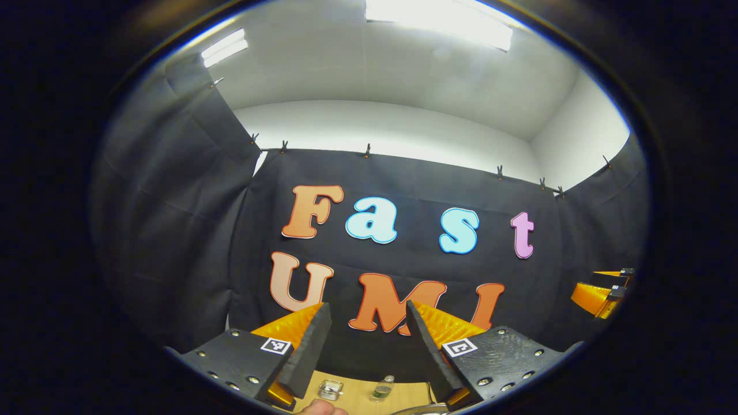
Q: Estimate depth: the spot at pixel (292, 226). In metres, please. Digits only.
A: 0.66
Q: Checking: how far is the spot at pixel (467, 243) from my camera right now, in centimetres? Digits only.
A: 58
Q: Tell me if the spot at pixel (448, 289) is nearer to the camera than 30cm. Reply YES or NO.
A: NO.
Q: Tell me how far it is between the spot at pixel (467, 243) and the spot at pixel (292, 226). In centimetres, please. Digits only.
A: 65
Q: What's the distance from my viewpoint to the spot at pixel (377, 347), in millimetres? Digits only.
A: 482
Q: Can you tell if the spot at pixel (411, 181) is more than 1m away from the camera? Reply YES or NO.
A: NO.
